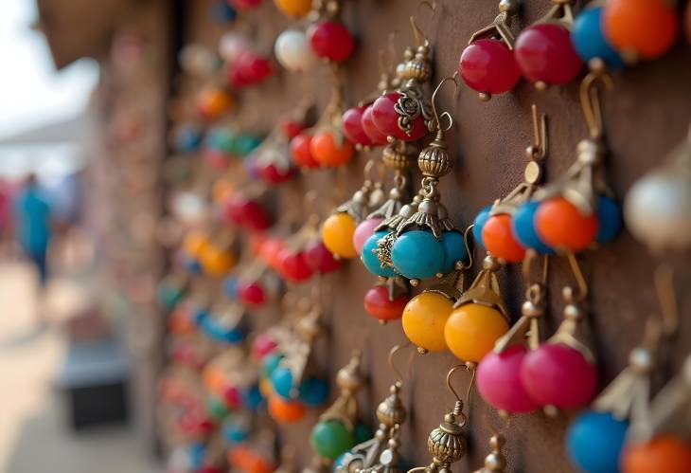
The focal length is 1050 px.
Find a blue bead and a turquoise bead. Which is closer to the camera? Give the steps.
Blue bead: at (593, 39), depth ≈ 19.4 cm
Turquoise bead: at (417, 255), depth ≈ 23.3 cm
Compare the depths: 19.4 < 23.3
Closer to the camera: blue bead
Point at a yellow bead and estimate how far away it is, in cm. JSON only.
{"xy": [473, 331], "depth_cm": 22.4}
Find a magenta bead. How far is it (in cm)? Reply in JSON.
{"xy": [558, 376], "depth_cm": 19.9}
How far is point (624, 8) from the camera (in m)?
0.18
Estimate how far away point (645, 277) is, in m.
0.20
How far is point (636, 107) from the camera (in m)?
0.20
